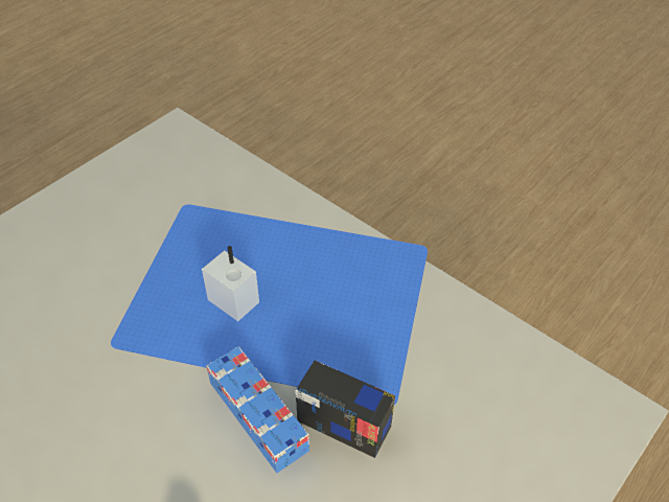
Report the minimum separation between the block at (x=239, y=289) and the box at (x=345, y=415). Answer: about 17.6 centimeters
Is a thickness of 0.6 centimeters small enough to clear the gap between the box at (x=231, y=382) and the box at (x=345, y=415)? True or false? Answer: true
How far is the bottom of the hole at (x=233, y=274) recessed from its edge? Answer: about 0.7 centimeters
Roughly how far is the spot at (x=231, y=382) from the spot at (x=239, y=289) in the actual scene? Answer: about 15.1 centimeters
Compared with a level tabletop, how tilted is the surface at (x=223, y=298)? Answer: about 90 deg
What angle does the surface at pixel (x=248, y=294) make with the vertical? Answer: about 0 deg
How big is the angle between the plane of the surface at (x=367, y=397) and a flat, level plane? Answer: about 0 deg
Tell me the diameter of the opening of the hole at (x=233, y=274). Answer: about 2.4 centimeters
